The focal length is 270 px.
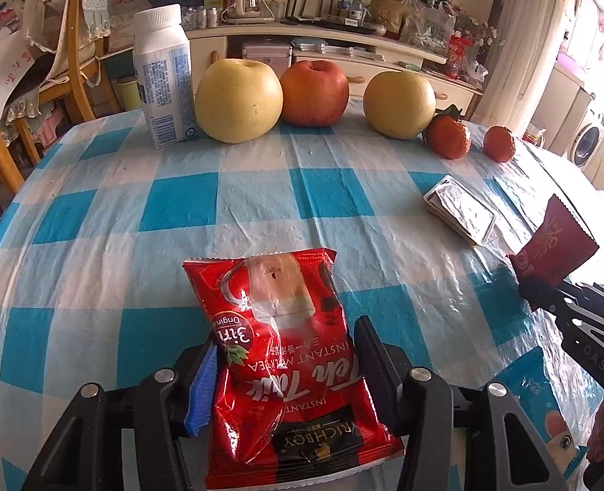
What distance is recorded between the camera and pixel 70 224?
0.15m

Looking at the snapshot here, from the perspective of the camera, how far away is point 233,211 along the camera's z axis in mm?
178

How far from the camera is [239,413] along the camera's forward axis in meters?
0.08

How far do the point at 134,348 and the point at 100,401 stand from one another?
0.07m

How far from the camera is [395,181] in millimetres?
221

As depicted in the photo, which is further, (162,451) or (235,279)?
(235,279)

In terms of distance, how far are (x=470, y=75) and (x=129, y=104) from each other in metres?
1.88

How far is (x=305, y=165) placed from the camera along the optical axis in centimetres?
21.9

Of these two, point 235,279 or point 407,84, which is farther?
point 407,84

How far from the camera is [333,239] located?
173 mm

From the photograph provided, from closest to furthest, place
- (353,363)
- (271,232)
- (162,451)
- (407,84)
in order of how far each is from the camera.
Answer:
1. (162,451)
2. (353,363)
3. (271,232)
4. (407,84)

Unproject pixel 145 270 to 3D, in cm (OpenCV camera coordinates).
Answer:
(-9.3, 1.5, 14.2)

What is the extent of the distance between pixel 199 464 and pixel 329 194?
0.620ft

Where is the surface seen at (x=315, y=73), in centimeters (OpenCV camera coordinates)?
(1.3, -16.1, 21.7)

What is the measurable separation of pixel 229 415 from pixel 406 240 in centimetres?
15.4

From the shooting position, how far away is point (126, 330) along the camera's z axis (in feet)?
0.39

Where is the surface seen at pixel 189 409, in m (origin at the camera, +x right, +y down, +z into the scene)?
(-0.031, 0.045, 0.061)

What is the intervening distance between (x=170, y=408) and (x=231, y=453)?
30 mm

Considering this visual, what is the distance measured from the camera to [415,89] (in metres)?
0.22

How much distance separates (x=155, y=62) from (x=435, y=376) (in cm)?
25.8

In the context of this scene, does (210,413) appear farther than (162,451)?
Yes

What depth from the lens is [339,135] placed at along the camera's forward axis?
0.849 ft

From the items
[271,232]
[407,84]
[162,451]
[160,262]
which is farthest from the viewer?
[407,84]
